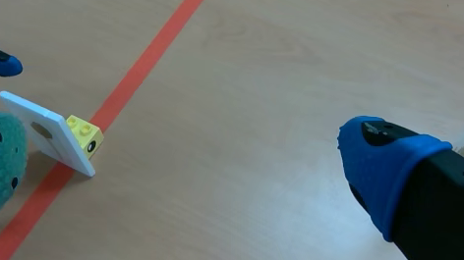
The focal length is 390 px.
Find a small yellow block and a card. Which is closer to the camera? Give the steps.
Small yellow block: at (87, 134), depth ≈ 34.0 cm
Card: at (48, 130), depth ≈ 28.9 cm
Depths: 28.9 < 34.0
Closer to the camera: card
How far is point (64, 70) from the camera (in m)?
0.400
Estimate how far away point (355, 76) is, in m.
0.405
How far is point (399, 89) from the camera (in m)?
0.397
